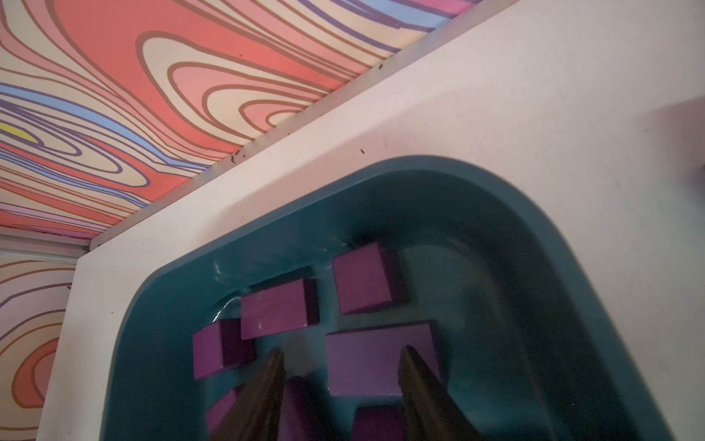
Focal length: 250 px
The surface at (248, 177) and the surface at (470, 417): distance (inches)? Round it. Leave out the unit. 9
Is the surface at (404, 46) in front of the surface at (251, 398), as seen from the camera? no
Order the surface at (631, 319) and the surface at (248, 177) by distance to the camera: which is closest? surface at (631, 319)
Is the storage bin located at (533, 214) in front of the surface at (470, 417), as seen from the camera? yes
From the surface at (251, 398), how far is the storage bin located at (533, 214) (inches)? Round it. Leave out the unit. 4
depth of the surface at (136, 126)
In inches, please. Round it. Leave out the unit. 10
What is the distance between the camera and the surface at (91, 332) (inches)? Round it. Leave out the unit. 13
